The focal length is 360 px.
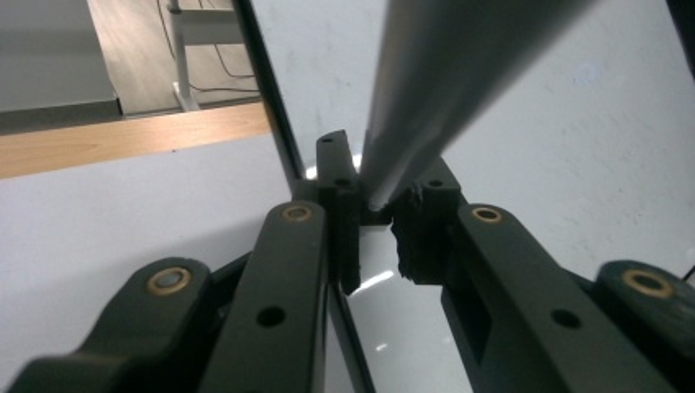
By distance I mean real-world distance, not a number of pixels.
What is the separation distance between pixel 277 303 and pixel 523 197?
14.8cm

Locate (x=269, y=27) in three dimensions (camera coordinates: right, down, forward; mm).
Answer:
(-26, -58, 120)

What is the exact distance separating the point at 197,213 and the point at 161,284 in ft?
0.67

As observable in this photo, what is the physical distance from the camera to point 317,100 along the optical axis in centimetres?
12.3

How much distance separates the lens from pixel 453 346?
0.13 meters

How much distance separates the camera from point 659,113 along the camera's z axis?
0.26 meters

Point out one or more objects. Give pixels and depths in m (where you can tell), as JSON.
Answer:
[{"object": "blurred grey rod", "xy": [443, 90]}, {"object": "wooden strip", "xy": [123, 143], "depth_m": 0.331}]

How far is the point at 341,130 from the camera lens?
0.12 metres

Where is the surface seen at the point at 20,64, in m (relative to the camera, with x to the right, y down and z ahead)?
(-1.060, -0.429, 1.147)

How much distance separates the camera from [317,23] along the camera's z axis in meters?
0.13

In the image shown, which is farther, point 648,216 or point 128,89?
point 128,89

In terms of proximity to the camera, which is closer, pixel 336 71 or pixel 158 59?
pixel 336 71

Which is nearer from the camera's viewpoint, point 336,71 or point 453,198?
point 453,198

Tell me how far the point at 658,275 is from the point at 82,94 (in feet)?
5.43

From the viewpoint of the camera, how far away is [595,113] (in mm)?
218

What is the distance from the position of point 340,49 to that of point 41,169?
0.29 m

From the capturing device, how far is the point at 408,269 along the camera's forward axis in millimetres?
93

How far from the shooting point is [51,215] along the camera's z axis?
22.8 cm
